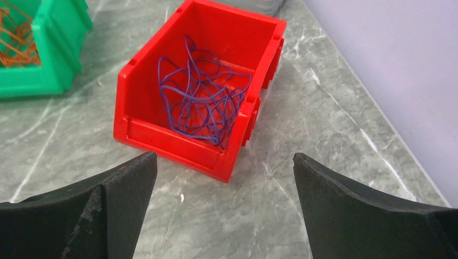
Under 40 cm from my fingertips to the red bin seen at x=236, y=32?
yes

